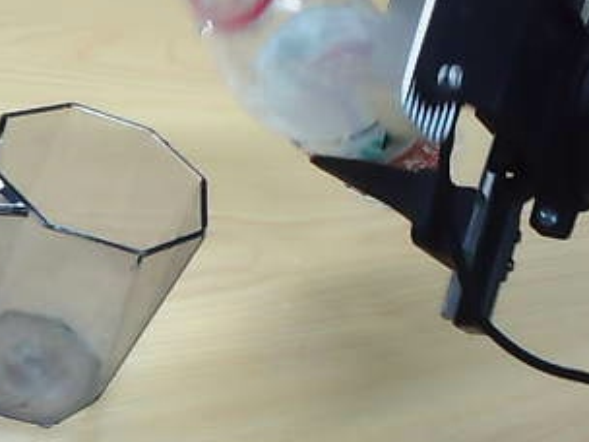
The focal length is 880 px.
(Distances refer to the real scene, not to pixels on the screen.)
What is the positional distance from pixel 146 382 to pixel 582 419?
0.837 ft

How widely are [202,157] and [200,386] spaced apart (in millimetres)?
188

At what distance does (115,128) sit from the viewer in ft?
1.083

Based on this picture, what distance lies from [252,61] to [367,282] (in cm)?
21.8

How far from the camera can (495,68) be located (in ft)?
1.015

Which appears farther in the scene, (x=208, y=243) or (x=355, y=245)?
(x=355, y=245)

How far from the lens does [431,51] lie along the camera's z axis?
0.968ft

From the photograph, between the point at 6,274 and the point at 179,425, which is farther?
the point at 179,425

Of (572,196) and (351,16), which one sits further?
(572,196)

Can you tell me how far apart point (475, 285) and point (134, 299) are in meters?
0.137

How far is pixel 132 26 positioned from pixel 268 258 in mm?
245

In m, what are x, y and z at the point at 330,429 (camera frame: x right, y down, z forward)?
(0.016, 0.095, 0.404)

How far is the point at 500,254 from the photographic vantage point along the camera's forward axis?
352mm

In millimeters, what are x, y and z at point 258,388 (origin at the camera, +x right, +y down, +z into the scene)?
(-16, 77, 404)

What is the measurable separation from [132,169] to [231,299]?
5.08 inches

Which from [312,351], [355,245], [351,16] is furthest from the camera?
[355,245]

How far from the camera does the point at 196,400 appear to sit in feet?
1.250

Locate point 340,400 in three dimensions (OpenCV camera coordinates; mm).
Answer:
(22, 86, 423)

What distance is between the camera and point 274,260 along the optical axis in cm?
48.8

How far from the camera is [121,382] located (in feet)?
1.208

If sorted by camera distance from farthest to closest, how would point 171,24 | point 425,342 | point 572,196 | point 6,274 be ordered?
point 171,24, point 425,342, point 572,196, point 6,274

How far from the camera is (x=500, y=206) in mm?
347

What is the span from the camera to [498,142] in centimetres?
33.4
